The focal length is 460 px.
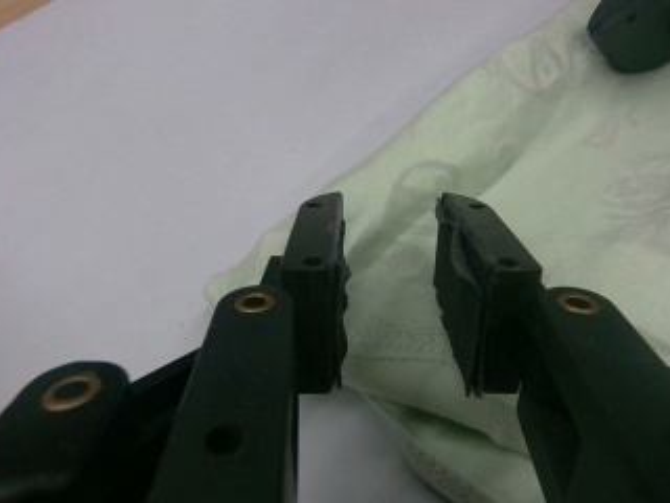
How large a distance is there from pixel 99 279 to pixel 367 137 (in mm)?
95

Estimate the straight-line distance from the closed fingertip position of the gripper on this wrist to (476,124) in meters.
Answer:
0.041

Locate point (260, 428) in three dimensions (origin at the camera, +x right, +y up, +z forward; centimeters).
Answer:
(-0.8, -2.0, 5.2)

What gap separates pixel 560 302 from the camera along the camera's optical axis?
6.9 cm

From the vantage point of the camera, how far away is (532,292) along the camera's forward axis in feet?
0.235

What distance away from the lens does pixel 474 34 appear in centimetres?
17.2

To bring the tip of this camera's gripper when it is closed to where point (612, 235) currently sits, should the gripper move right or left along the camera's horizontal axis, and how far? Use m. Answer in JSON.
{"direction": "right", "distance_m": 0.048}

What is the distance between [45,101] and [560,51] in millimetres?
200

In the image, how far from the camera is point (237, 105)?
0.173 m

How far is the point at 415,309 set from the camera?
9.4 centimetres

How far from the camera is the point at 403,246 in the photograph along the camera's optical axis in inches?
4.08

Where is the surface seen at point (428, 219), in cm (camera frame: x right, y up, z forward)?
(2.2, 0.8, 10.7)

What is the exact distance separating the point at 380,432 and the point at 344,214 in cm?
5.0

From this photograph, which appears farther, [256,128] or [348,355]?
[256,128]

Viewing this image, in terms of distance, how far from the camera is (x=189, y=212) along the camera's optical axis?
0.149 m

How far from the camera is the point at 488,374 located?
76mm

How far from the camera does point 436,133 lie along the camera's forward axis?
115 millimetres

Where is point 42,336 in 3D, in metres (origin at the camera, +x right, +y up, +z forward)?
(-0.083, -0.024, 0.133)

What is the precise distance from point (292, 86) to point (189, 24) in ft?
0.243

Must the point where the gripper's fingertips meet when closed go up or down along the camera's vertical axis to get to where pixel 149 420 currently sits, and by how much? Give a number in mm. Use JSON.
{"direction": "down", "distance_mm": 21}

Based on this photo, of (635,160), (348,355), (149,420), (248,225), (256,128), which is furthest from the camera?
(256,128)

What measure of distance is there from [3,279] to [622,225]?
17.8 cm

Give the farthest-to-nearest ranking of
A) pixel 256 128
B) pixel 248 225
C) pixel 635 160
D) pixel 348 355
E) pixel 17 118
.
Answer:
pixel 17 118
pixel 256 128
pixel 248 225
pixel 635 160
pixel 348 355

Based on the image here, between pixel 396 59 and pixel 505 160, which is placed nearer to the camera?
pixel 505 160

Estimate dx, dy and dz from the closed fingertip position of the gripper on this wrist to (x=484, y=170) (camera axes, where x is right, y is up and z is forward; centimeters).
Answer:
(2.2, 2.3, 0.4)

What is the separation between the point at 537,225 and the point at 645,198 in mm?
28

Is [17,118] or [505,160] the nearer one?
[505,160]
